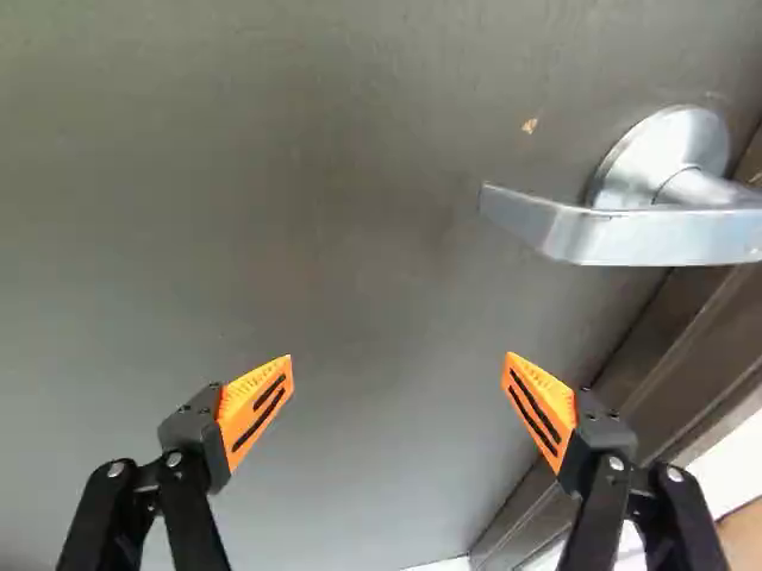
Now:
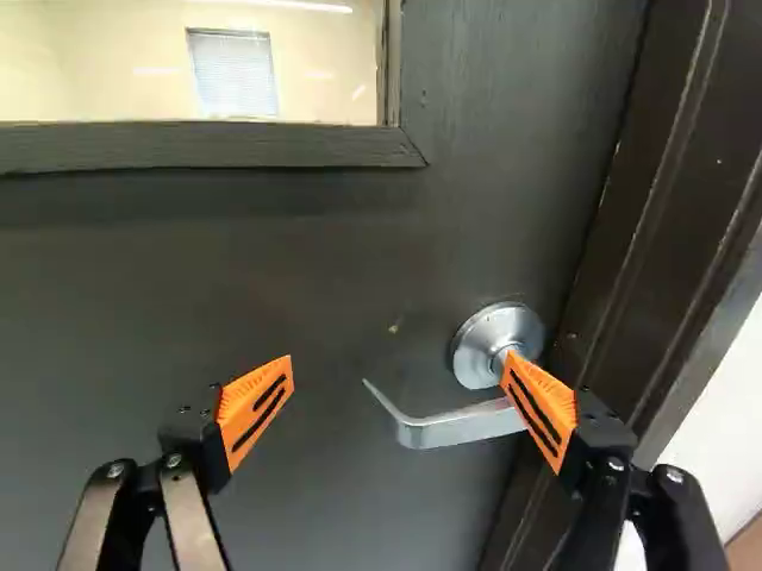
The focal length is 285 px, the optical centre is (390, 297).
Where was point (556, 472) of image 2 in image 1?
on the gripper
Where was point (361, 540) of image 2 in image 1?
[422, 430]
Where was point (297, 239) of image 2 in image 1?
out of view
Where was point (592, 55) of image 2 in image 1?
out of view
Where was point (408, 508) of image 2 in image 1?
[478, 401]
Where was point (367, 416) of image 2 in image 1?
[462, 272]
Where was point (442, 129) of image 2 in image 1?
out of view
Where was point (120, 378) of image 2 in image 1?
[159, 156]
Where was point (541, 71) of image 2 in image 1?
out of view
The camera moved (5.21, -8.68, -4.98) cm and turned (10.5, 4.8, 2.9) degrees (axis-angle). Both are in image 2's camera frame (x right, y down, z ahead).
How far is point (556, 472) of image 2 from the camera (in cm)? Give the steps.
In image 1: it moves with the camera, so can't triangulate
Estimated depth ≈ 12.5 cm
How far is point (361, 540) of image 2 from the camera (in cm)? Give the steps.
In image 1: (422, 430)
Lens distortion: small
Without the rotation = (422, 430) rotated by (-10.5, -4.8, -2.9) degrees = (409, 498)
Disparity in x = 409 − 361 = 48 px
Pixels from centre = 409 − 390 = 19 px
Depth = (focal length × move right − pixels from centre × move ahead) ÷ disparity = (285 × 5.21 − 19 × (-4.98)) ÷ 48 = (1484.85 − (-94.62)) ÷ 48 = 1579.47 ÷ 48 = 32.9 cm
